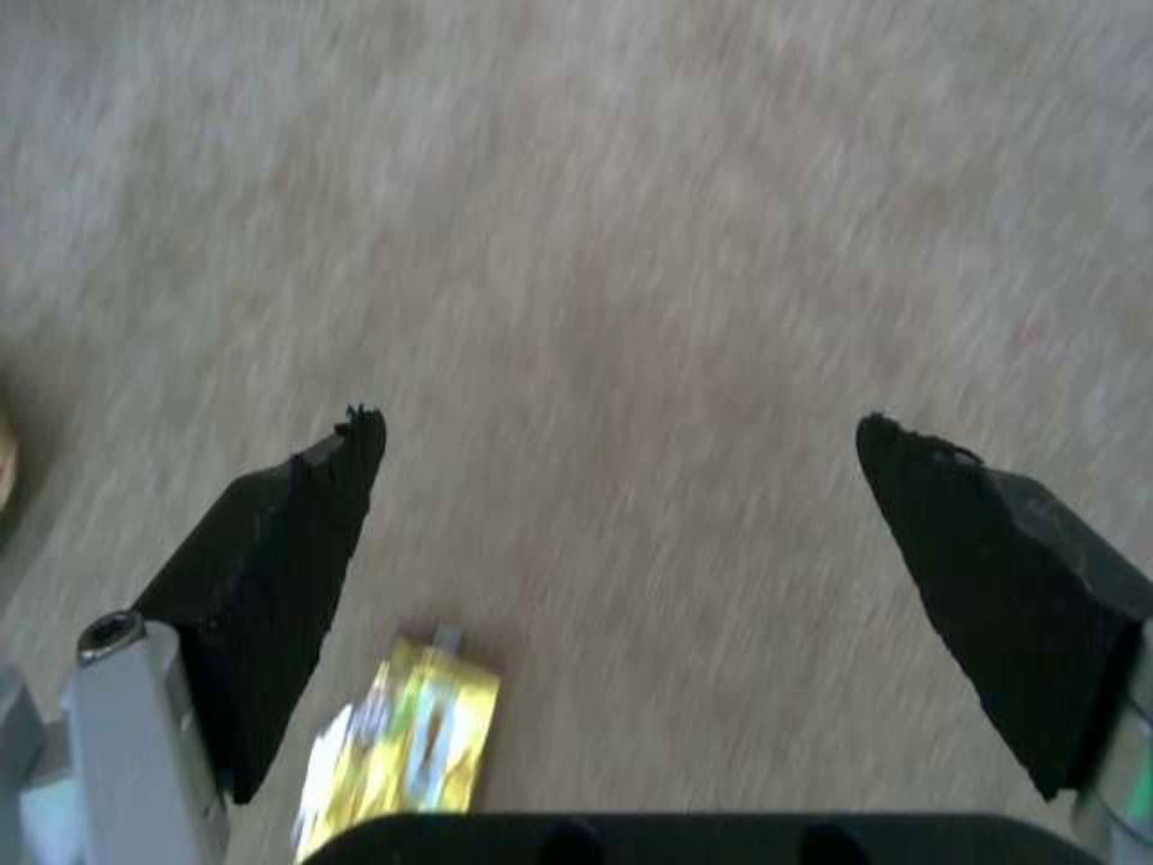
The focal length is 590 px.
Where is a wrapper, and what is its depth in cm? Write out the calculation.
Pixel: (402, 745)
Edges: (319, 734), (479, 774)
Span in the image = sqrt((479 - 319)**2 + (774 - 734)**2) = 165 px
True span ~ 7.0 cm
Distance = focal length * true span / span in the image = 590 * 7.0 / 165 = 25.0 cm
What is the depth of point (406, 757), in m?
0.243
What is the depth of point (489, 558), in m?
0.271
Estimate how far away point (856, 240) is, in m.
0.288
